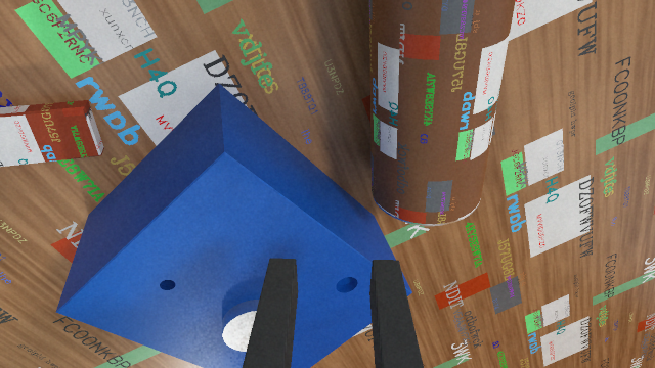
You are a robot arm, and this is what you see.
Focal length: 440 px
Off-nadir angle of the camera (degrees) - 37 deg
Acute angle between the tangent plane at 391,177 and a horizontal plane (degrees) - 60 deg
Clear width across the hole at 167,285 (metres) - 0.006 metres
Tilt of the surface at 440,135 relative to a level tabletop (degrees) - 17 deg
